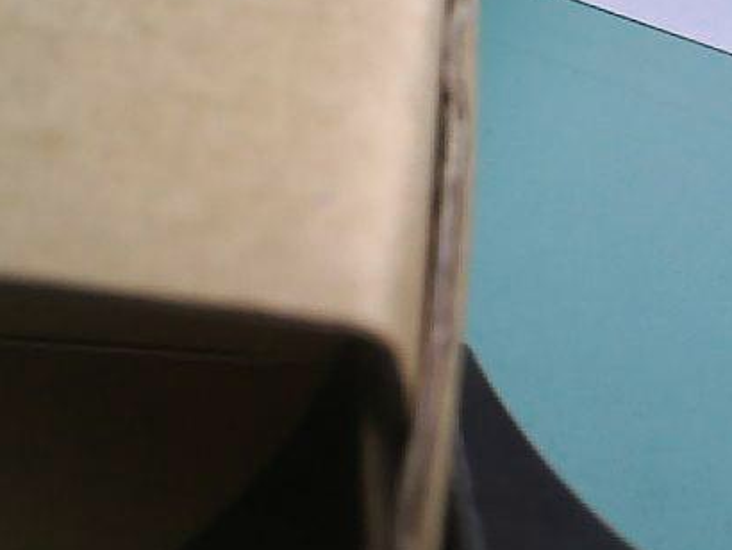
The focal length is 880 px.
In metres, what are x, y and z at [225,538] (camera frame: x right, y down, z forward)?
(-0.012, 0.022, 0.077)

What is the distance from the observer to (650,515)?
0.280m

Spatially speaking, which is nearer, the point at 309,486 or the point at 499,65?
the point at 309,486

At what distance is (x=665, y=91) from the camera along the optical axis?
0.396 metres

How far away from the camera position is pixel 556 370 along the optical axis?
30.5 cm

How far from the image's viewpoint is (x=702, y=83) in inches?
15.90

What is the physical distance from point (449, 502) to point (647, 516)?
0.217 meters

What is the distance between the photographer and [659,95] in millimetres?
395

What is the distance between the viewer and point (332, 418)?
0.098m

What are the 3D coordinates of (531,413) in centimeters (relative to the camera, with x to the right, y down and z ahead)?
(5.4, 4.5, 29.4)

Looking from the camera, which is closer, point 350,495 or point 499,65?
point 350,495

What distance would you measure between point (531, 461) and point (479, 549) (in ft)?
0.057

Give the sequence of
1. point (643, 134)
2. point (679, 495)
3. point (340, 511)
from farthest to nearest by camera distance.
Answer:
point (643, 134) > point (679, 495) > point (340, 511)

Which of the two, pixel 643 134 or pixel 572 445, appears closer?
pixel 572 445

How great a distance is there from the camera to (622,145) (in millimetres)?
373

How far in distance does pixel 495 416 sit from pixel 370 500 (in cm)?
2.1

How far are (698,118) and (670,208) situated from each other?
0.061 meters

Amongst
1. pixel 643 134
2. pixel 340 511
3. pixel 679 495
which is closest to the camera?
pixel 340 511

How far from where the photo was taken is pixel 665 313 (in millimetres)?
324

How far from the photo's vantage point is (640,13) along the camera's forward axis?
1.422 feet

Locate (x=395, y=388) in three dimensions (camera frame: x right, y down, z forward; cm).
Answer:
(0.3, 1.3, 10.1)

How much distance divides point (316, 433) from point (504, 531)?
0.025m

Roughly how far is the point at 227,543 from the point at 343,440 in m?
0.021
